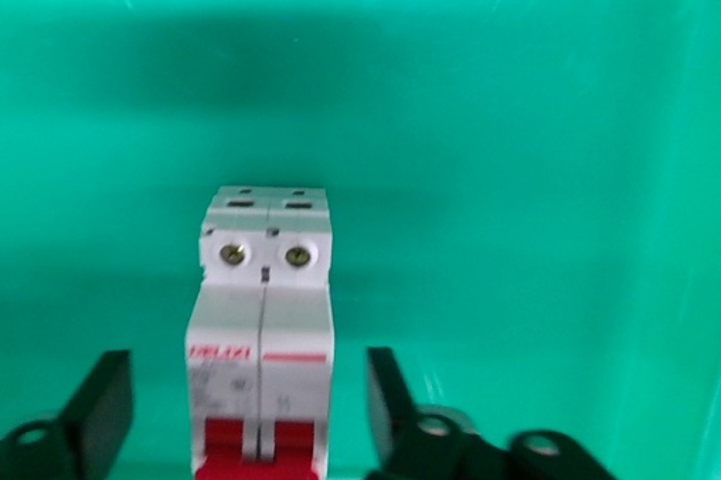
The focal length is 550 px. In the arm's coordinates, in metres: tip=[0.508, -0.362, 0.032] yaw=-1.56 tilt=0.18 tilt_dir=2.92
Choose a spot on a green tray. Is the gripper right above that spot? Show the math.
Green tray: pixel (480, 48)
Spot straight below the gripper: (247, 370)
Error right in the picture ≈ 0.073 m
Error up in the picture ≈ 0.091 m
Picture right, in the arm's axes = (cos(yaw), sin(yaw)) = (cos(-1.56), sin(-1.56)) = (0.011, -1.000)
Picture up, in the arm's axes = (-sin(yaw), cos(yaw)) = (1.000, 0.011)
Move = error right × picture right + error up × picture up = 0.073 × (0.011, -1.000) + 0.091 × (1.000, 0.011) = (0.092, -0.072) m
New position = tip + move = (0.508, -0.362) + (0.092, -0.072) = (0.600, -0.434) m
Length of the move = √(0.092² + (-0.072)²) = 0.117 m
Lined up (within 0.02 m)? 0.117 ≥ 0.02, so no
